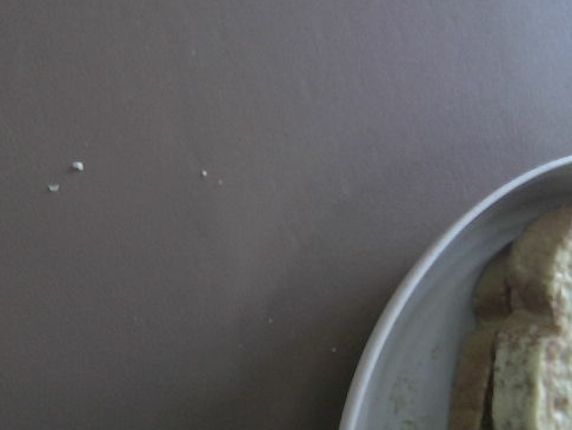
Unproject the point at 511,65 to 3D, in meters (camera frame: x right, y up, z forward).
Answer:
(0.081, 0.054, 0.197)

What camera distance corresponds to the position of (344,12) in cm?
18.1

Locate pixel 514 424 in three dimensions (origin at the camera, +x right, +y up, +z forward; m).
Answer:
(0.061, -0.056, 0.144)

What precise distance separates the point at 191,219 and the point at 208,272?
0.054ft

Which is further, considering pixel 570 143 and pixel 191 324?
pixel 570 143

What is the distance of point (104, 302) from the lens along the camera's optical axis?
155 mm

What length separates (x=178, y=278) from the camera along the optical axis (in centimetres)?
16.1

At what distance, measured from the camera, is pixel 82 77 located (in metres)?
0.158

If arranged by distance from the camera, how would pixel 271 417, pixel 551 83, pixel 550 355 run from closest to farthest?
pixel 550 355, pixel 271 417, pixel 551 83

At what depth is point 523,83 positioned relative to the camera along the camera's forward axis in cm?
19.8

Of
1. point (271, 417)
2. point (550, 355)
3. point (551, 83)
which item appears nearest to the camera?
point (550, 355)

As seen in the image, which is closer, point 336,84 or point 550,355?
point 550,355

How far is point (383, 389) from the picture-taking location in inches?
6.56

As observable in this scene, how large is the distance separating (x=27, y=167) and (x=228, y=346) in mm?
76

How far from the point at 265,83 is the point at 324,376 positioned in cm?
9.3

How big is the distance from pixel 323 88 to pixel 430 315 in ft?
0.263

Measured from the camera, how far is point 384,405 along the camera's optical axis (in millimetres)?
166

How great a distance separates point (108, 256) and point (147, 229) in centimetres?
1.3

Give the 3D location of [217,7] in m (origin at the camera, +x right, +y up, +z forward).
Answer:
(-0.021, 0.064, 0.170)

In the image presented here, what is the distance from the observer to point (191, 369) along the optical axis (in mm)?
160

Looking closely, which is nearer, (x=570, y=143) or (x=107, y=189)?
(x=107, y=189)

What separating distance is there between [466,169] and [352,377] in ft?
0.265

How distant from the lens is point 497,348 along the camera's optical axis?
0.159 meters
